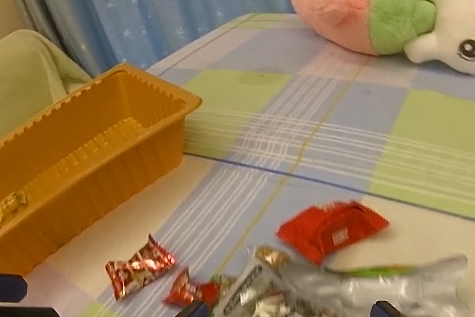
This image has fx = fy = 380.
(1) Sorting the red-white candy at pixel (139, 267) and the small yellow candy at pixel (13, 204) by pixel row counted from the top, largest first, which ends up first in the list: the small yellow candy at pixel (13, 204) or the red-white candy at pixel (139, 267)?
(A) the small yellow candy (B) the red-white candy
Solution: (B) the red-white candy
(2) Does the right half of the photo contain less or more of the small yellow candy at pixel (13, 204) than the left half?
(A) less (B) more
Solution: (A) less
(3) If this photo were rotated a quarter turn clockwise, would the small yellow candy at pixel (13, 204) end up above or below the flat red packet at pixel (334, 231)?
(A) below (B) above
Solution: (B) above
(4) Which side of the red-white candy at pixel (139, 267), left or right, should a spoon go if it must sit between the red-white candy at pixel (139, 267) and the flat red packet at pixel (334, 231) in the picture?
(A) left (B) right
Solution: (B) right
